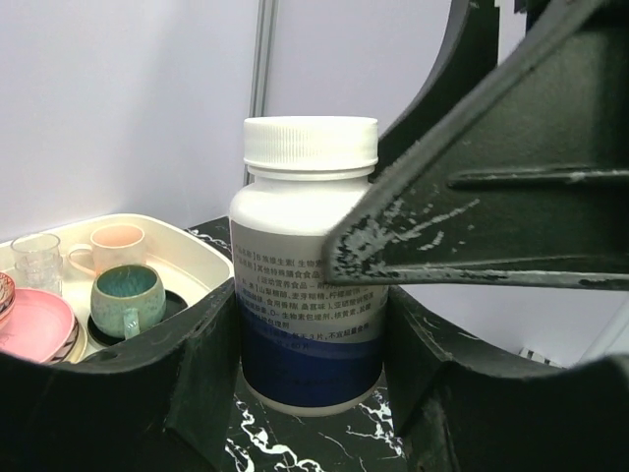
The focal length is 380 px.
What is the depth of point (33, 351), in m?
0.51
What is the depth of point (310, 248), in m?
0.10
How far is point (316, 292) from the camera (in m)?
0.10
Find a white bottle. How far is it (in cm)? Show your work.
Pixel: (311, 333)
Edges: (300, 117), (317, 414)
Apparent span = √((317 - 300)² + (414 - 117)²) = 297 px
Actual span ≈ 8.8 cm
Distance = focal length × actual span / apparent span = 380 × 8.8 / 297 = 11.3 cm
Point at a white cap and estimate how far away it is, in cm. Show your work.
Pixel: (280, 143)
Edges: (245, 143), (376, 143)
Apparent span = 376 - 245 = 131 px
Actual span ≈ 3.6 cm
Distance = focal length × actual span / apparent span = 380 × 3.6 / 131 = 10.4 cm
